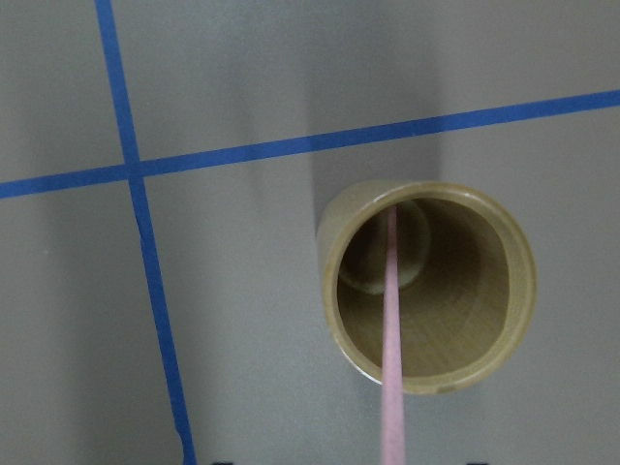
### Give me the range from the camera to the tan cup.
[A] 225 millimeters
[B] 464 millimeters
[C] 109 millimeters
[A]

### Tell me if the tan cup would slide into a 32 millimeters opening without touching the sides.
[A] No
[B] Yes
[A]

